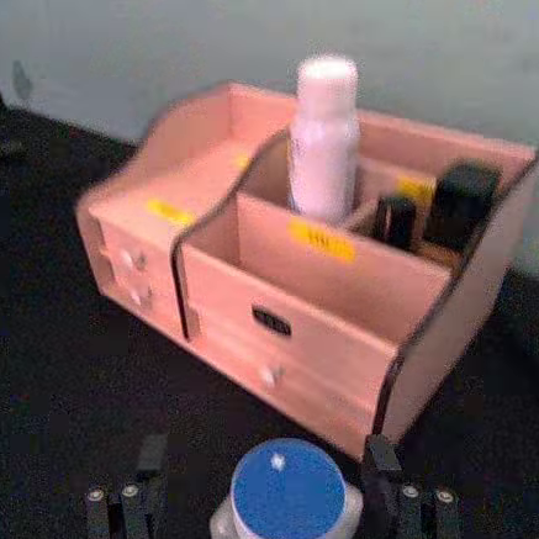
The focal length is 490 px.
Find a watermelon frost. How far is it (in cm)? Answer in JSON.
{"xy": [284, 495], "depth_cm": 21.6}
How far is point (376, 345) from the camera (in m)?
0.25
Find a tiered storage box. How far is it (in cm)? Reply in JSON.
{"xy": [339, 297], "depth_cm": 33.0}
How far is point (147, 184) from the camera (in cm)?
41.7
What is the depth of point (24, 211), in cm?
56.6
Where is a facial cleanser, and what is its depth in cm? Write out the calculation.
Location: (323, 137)
Endpoints: (290, 137), (357, 140)
Span in the image = √((357 − 290)² + (140 − 137)²) = 67 px
Physical span ≈ 4.2 cm
Depth = focal length × physical span ÷ span in the image = 490 × 4.2 ÷ 67 = 30.7 cm
